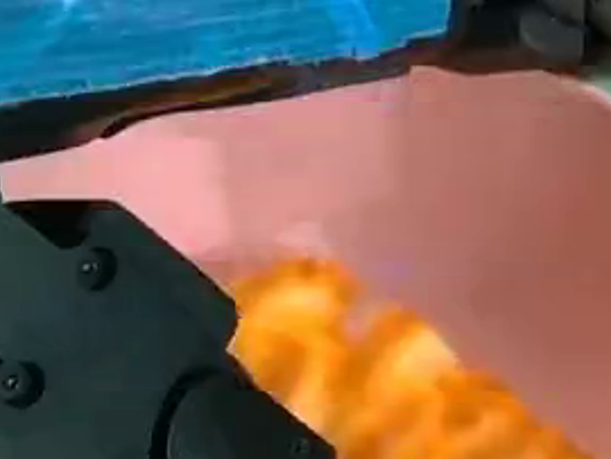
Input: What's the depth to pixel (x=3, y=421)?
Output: 7.9 centimeters
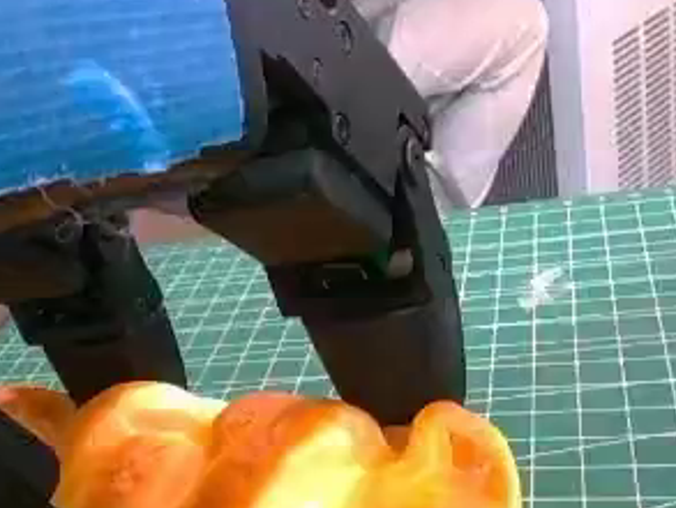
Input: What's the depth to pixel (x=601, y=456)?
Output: 18.8 centimeters
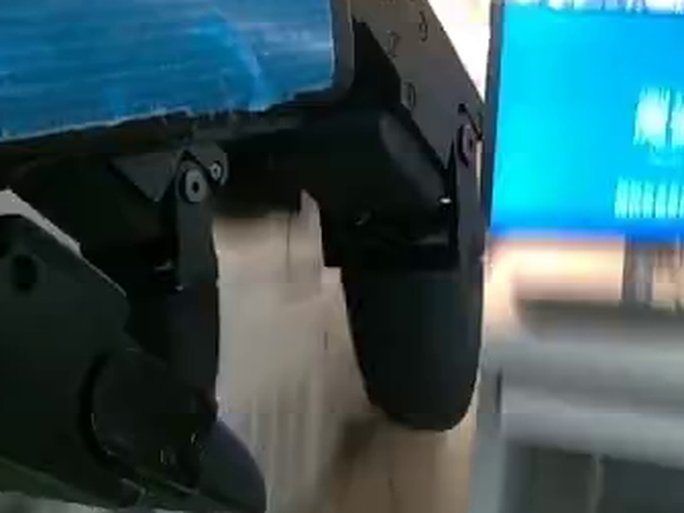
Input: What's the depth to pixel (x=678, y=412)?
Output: 94.9 centimeters
